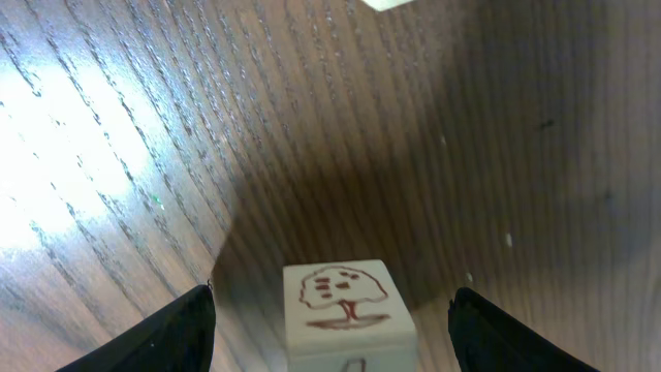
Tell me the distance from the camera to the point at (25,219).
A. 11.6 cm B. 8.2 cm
B. 8.2 cm
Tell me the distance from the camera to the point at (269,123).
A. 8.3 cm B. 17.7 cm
A. 8.3 cm
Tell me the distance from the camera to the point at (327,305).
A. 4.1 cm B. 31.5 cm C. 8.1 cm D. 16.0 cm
C. 8.1 cm
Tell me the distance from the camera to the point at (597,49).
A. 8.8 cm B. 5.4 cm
A. 8.8 cm
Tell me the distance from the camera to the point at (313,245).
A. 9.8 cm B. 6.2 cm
A. 9.8 cm
